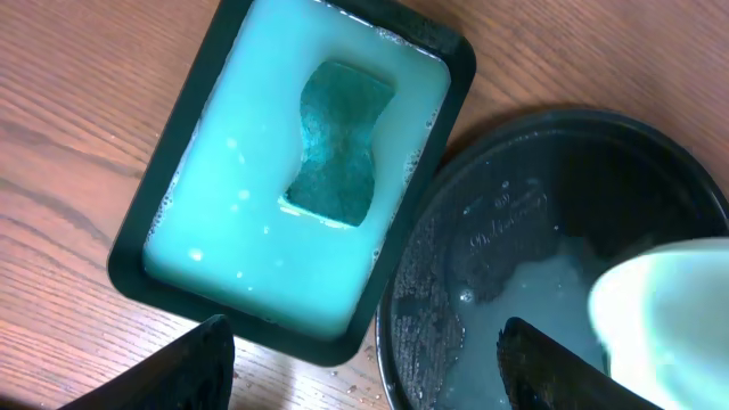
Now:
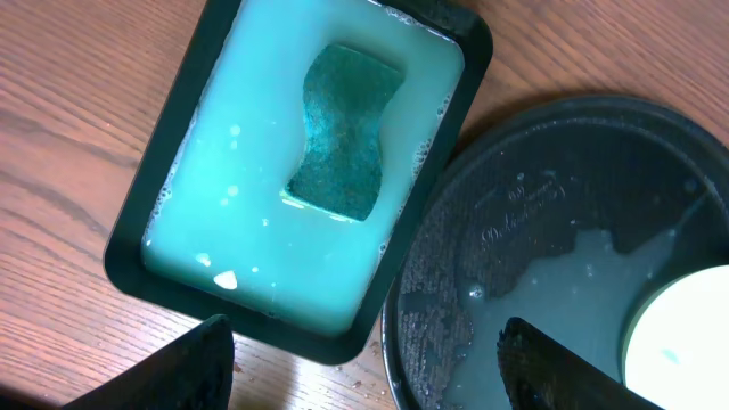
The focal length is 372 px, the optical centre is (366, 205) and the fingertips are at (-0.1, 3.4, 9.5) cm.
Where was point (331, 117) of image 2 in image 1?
[326, 129]
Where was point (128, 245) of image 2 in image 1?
[130, 251]
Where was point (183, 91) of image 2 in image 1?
[187, 104]
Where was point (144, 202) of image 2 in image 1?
[147, 209]
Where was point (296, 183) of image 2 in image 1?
[294, 191]
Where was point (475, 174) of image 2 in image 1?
[463, 183]
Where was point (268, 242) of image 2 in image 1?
[265, 248]
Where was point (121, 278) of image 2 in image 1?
[123, 283]
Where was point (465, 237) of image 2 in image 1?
[454, 242]
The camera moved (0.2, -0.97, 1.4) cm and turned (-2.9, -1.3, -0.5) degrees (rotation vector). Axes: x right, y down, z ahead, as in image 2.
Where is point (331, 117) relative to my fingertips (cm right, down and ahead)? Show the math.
In image 1: (326, 129)
Lens distortion: small
Corrected for the turn = (326, 129) rotated by (2.9, 1.3, 0.5) degrees = (335, 109)
Parallax in y = 109 − 117 = -8 px, too small to triangulate
Depth ≈ 26.6 cm
Right of the camera = (x − centre x) × depth / focal length = (331 − 366) × 26.6 / 372 = -2.5 cm
Down from the camera = (y − centre y) × depth / focal length = (117 − 205) × 26.6 / 372 = -6.3 cm
Offset = (right, down, depth) − fingertips = (-2.5, -6.3, 26.6) − (-0.1, 3.4, 9.5) = (-2.4, -9.7, 17.1) cm
If I closed now, would that point be between the fingertips? no
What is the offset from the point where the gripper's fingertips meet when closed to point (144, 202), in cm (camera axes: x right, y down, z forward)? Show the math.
In image 1: (147, 209)
Lens distortion: small
Corrected for the turn = (147, 209) rotated by (2.9, 1.3, 0.5) degrees = (158, 188)
Parallax in x = 158 − 144 = 14 px
Pixels from centre = 158 − 366 = -208 px
Depth = (focal length × move right − pixels from centre × move ahead) / parallax = (372 × 0.2 − (-208) × 1.4) / 14 = (74.4 − (-291.2)) / 14 = 365.6 / 14 = 26.1 cm
Right of the camera ≈ -15.8 cm
Down from the camera ≈ -0.2 cm
Offset = (right, down, depth) − fingertips = (-15.8, -0.2, 26.1) − (-0.1, 3.4, 9.5) = (-15.7, -3.6, 16.6) cm
If I closed now, would that point be between the fingertips? no
